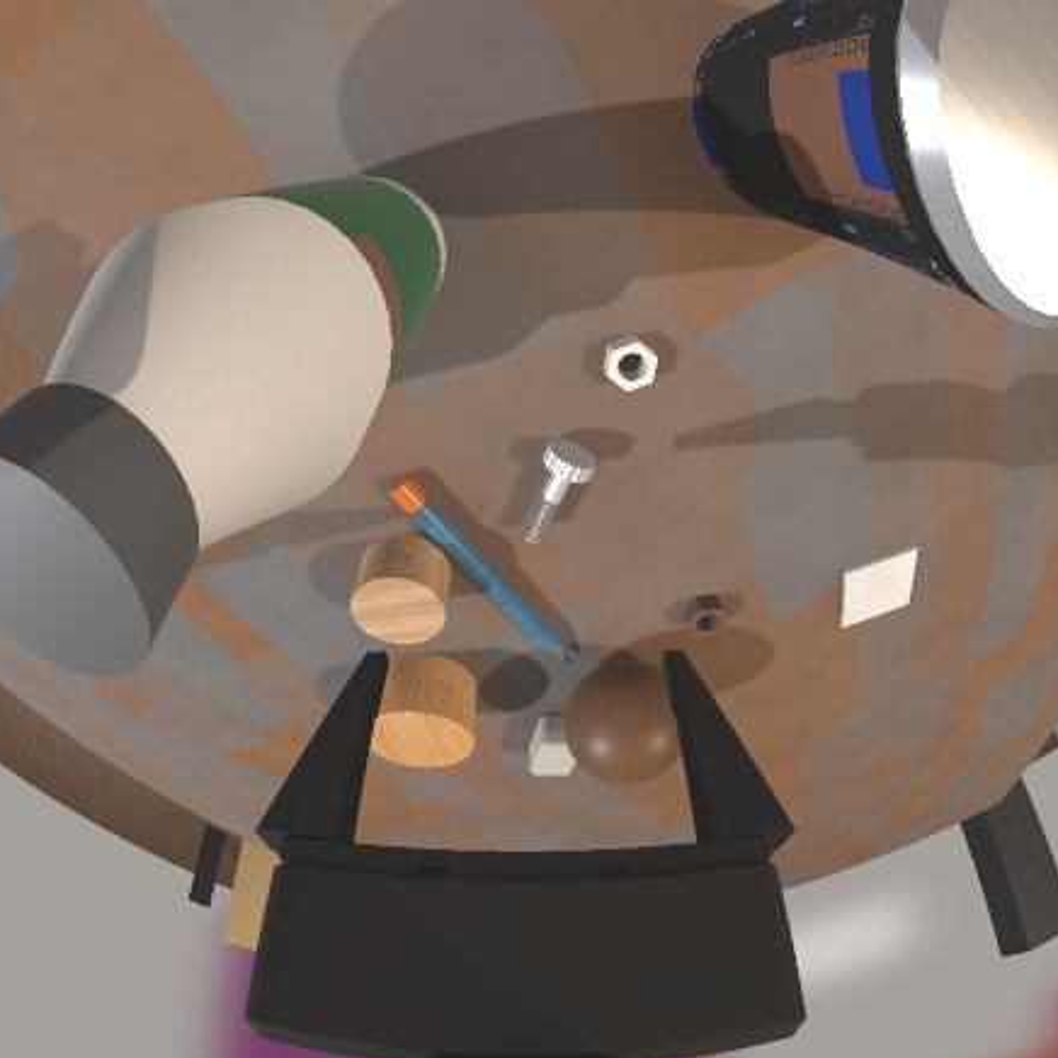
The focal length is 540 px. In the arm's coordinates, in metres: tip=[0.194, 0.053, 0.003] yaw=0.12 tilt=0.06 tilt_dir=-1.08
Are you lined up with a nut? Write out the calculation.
Nut: at (639, 372)
Where the gripper would land: (519, 478)
Error right in the picture ≈ 0.042 m
Error up in the picture ≈ 0.047 m
Picture right, in the arm's axes = (cos(yaw), sin(yaw)) = (cos(0.12), sin(0.12)) = (0.993, 0.120)
Picture up, in the arm's axes = (-sin(yaw), cos(yaw)) = (-0.120, 0.993)
Move = error right * picture right + error up * picture up = 0.042 * (0.993, 0.120) + 0.047 * (-0.120, 0.993) = (0.036, 0.052) m
Goal = tip + move = (0.194, 0.053) + (0.036, 0.052) = (0.230, 0.105) m
Length of the move = sqrt(0.036^2 + 0.052^2) = 0.063 m
Lined up (within 0.02 m)? 0.063 >= 0.02, so no
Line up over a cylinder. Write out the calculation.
Cylinder: at (401, 590)
Where the gripper would land: (519, 478)
Error right in the picture ≈ -0.048 m
Error up in the picture ≈ -0.033 m
Picture right, in the arm's axes = (cos(yaw), sin(yaw)) = (cos(0.12), sin(0.12)) = (0.993, 0.120)
Picture up, in the arm's axes = (-sin(yaw), cos(yaw)) = (-0.120, 0.993)
Move = error right * picture right + error up * picture up = -0.048 * (0.993, 0.120) + (-0.033) * (-0.120, 0.993) = (-0.044, -0.039) m
Goal = tip + move = (0.194, 0.053) + (-0.044, -0.039) = (0.150, 0.014) m
Length of the move = sqrt((-0.044)^2 + (-0.039)^2) = 0.059 m
Lined up before the move (within 0.02 m)? 0.059 >= 0.02, so no
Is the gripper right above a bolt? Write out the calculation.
Bolt: at (564, 469)
Where the gripper would land: (519, 478)
Error right in the picture ≈ 0.015 m
Error up in the picture ≈ 0.015 m
Picture right, in the arm's axes = (cos(yaw), sin(yaw)) = (cos(0.12), sin(0.12)) = (0.993, 0.120)
Picture up, in the arm's axes = (-sin(yaw), cos(yaw)) = (-0.120, 0.993)
Move = error right * picture right + error up * picture up = 0.015 * (0.993, 0.120) + 0.015 * (-0.120, 0.993) = (0.013, 0.017) m
Goal = tip + move = (0.194, 0.053) + (0.013, 0.017) = (0.207, 0.070) m
Length of the move = sqrt(0.013^2 + 0.017^2) = 0.021 m
Lined up (within 0.02 m)? 0.021 >= 0.02, so no
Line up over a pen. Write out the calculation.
Pen: at (474, 561)
Where the gripper would land: (519, 478)
Error right in the picture ≈ -0.019 m
Error up in the picture ≈ -0.034 m
Picture right, in the arm's axes = (cos(yaw), sin(yaw)) = (cos(0.12), sin(0.12)) = (0.993, 0.120)
Picture up, in the arm's axes = (-sin(yaw), cos(yaw)) = (-0.120, 0.993)
Move = error right * picture right + error up * picture up = -0.019 * (0.993, 0.120) + (-0.034) * (-0.120, 0.993) = (-0.015, -0.036) m
Goal = tip + move = (0.194, 0.053) + (-0.015, -0.036) = (0.179, 0.017) m
Length of the move = sqrt((-0.015)^2 + (-0.036)^2) = 0.039 m
Lined up before the move (within 0.02 m)? 0.039 >= 0.02, so no
